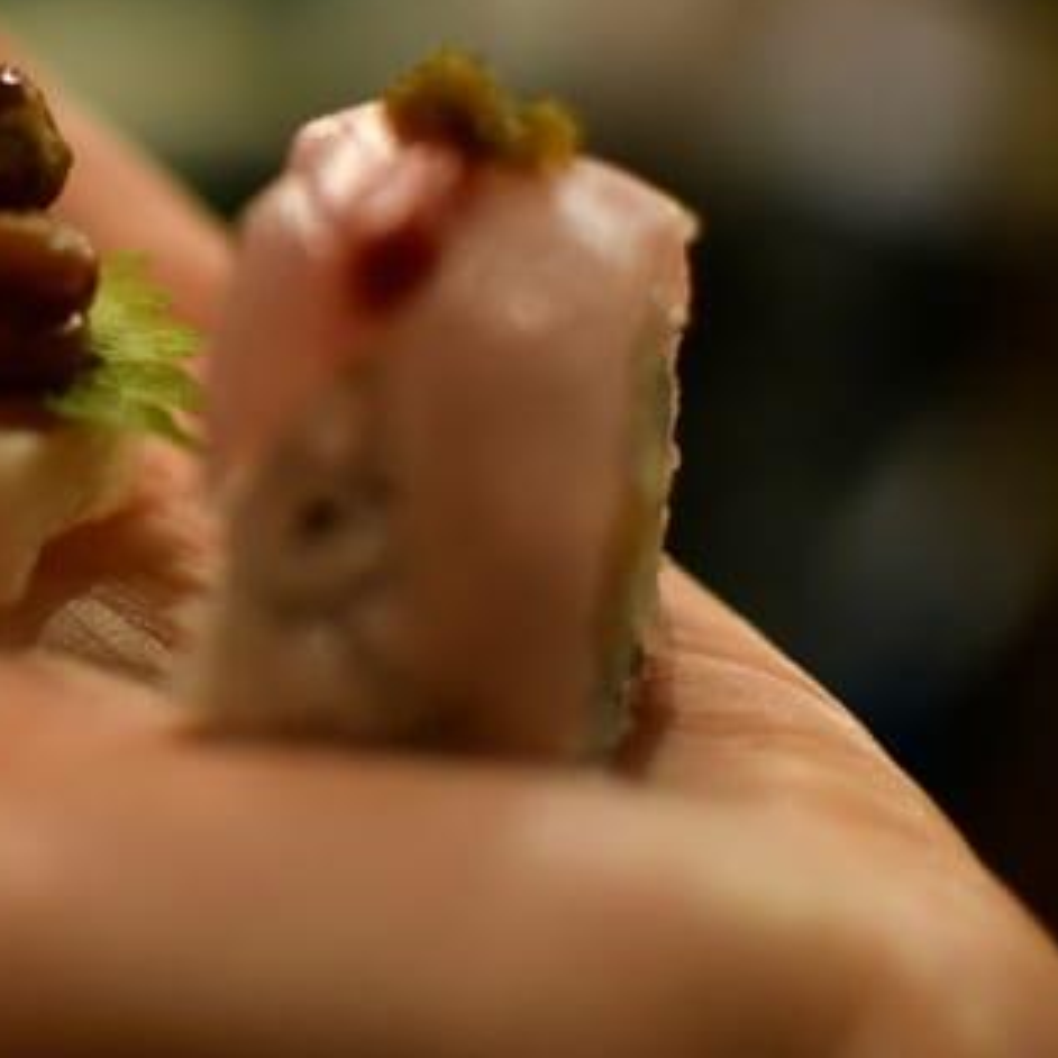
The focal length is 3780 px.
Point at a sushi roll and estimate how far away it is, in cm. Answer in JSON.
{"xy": [443, 432], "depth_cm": 22.2}
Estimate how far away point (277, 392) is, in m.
0.225
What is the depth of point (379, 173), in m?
0.230
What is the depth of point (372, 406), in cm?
22.5
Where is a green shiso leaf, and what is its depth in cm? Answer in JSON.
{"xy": [136, 358], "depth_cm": 26.9}
